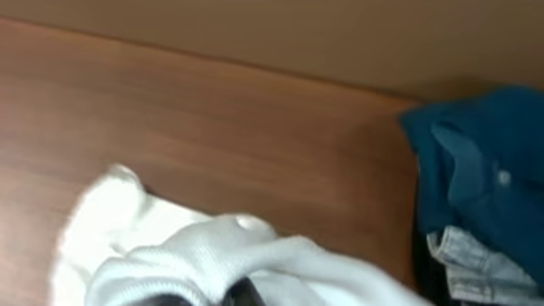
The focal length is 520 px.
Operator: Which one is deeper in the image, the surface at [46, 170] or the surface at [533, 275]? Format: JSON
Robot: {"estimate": "surface at [46, 170]"}
